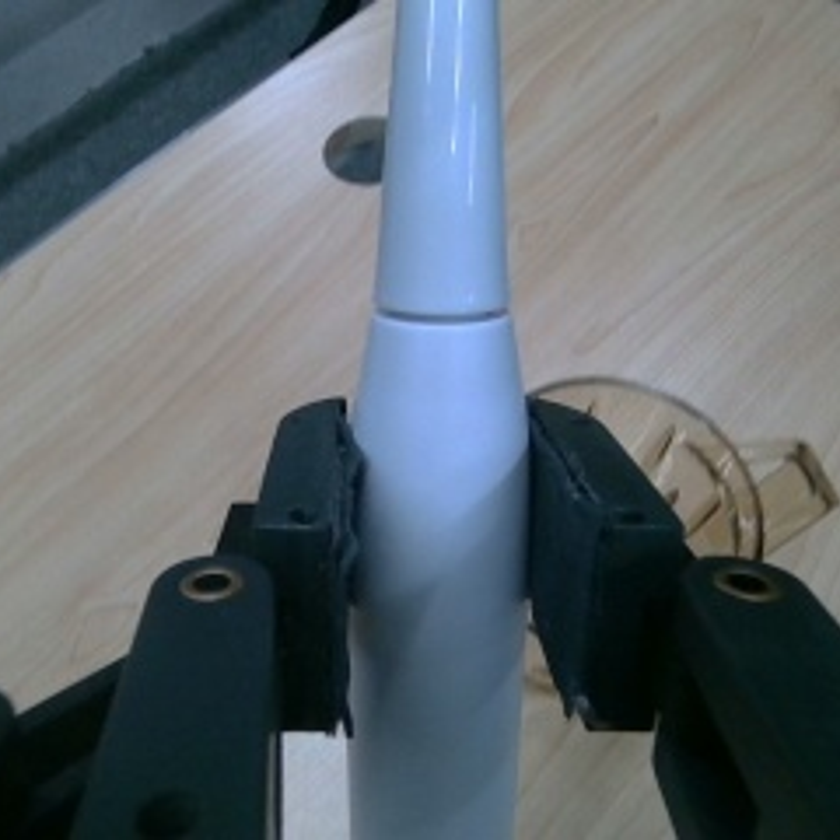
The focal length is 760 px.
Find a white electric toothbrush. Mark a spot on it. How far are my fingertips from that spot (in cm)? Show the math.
Where the fingertips would meet: pixel (422, 470), depth ≈ 11.4 cm
White electric toothbrush: pixel (442, 404), depth ≈ 8.9 cm
Forward = object depth − fingertip depth = 8.9 − 11.4 = -2.5 cm
Right of the fingertips ≈ 0.0 cm
Down from the fingertips ≈ -0.9 cm
Distance = √(forward² + right² + down²) = √((-2.5)² + 0.0² + (-0.9)²) = 2.7 cm
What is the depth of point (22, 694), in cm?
28.8
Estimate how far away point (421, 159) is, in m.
0.09
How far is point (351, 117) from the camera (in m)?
0.41
